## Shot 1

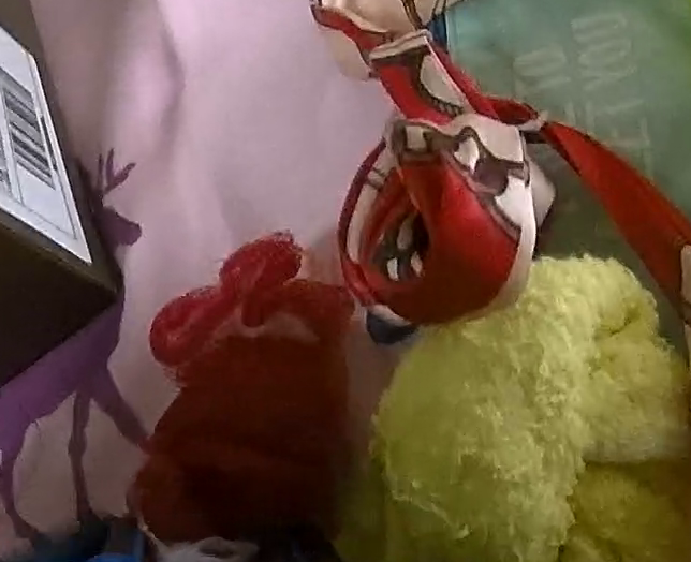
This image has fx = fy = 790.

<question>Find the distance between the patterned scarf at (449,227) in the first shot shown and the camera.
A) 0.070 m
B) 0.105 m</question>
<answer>B</answer>
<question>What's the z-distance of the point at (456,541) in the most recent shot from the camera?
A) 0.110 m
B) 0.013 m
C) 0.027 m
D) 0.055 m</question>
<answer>A</answer>
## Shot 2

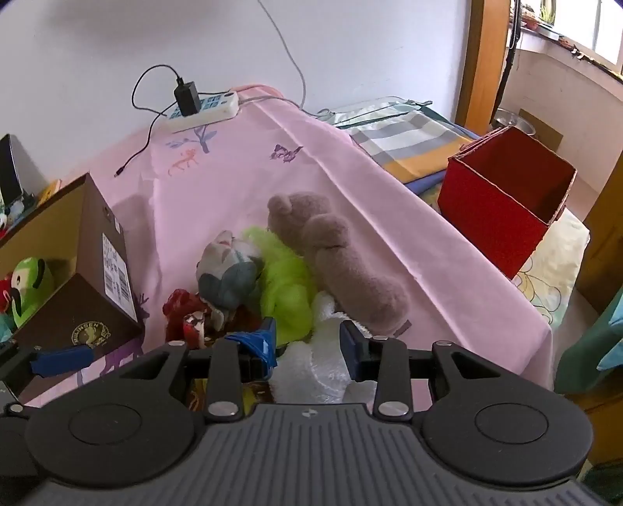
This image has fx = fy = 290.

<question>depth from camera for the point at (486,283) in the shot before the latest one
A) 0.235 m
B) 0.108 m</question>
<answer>B</answer>
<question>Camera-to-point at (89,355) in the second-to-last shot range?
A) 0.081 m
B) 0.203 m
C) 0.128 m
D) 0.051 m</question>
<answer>B</answer>
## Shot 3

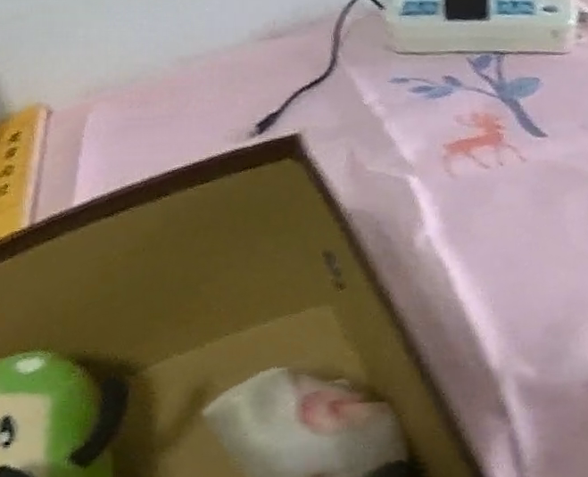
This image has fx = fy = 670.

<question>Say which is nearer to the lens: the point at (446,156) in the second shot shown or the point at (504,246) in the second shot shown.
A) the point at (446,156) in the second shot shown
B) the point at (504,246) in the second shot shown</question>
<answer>B</answer>
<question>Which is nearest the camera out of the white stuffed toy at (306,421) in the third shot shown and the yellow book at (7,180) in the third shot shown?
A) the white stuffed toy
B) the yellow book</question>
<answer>A</answer>
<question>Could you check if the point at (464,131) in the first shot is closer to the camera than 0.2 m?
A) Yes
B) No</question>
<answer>A</answer>
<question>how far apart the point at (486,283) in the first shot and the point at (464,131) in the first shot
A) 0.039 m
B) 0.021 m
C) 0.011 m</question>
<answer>B</answer>
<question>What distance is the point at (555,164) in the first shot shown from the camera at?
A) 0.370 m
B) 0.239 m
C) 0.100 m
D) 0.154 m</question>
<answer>D</answer>
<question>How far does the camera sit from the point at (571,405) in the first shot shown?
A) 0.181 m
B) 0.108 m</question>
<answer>B</answer>
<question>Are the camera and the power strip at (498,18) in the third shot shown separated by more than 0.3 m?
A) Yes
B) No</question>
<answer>A</answer>
